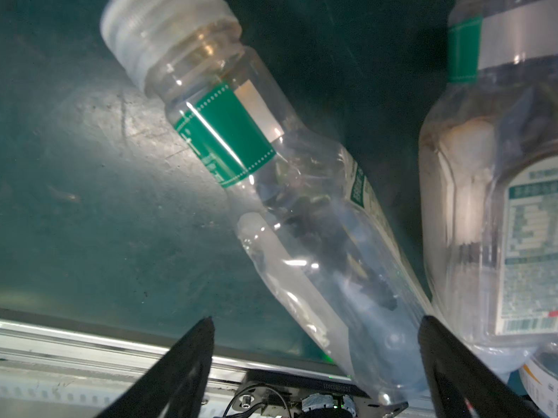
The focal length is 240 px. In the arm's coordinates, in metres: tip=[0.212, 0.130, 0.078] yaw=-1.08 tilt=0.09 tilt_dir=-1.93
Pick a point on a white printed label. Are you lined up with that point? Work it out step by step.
White printed label: pixel (556, 194)
Spot straight below the gripper: (308, 309)
Offset right in the picture: about 0.082 m
Offset up in the picture: about 0.053 m
Picture right, in the arm's axes = (cos(yaw), sin(yaw)) = (cos(-1.08), sin(-1.08)) = (0.471, -0.882)
Picture up, in the arm's axes = (-sin(yaw), cos(yaw)) = (0.882, 0.471)
Move = offset right * picture right + offset up * picture up = 0.082 * (0.471, -0.882) + 0.053 * (0.882, 0.471) = (0.085, -0.047) m
Target = tip + move = (0.212, 0.130) + (0.085, -0.047) = (0.297, 0.083) m
Length of the move = sqrt(0.085^2 + (-0.047)^2) = 0.097 m
Lined up (within 0.02 m)? 0.097 >= 0.02, so no
